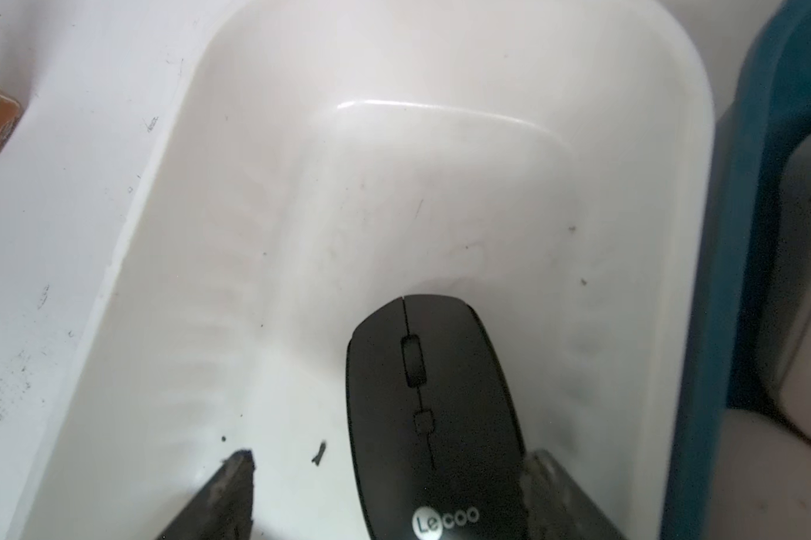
[INFO] EE-frame delta to the white bin at (439, 50): right by 1in, up by 3in and forward by 5in
